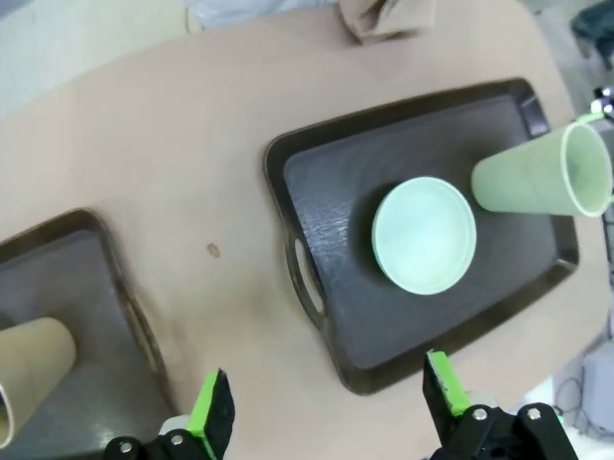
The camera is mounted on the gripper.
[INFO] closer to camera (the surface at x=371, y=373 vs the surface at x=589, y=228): the surface at x=371, y=373
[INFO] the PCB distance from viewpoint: not found
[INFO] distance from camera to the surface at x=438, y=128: 43.6 centimeters
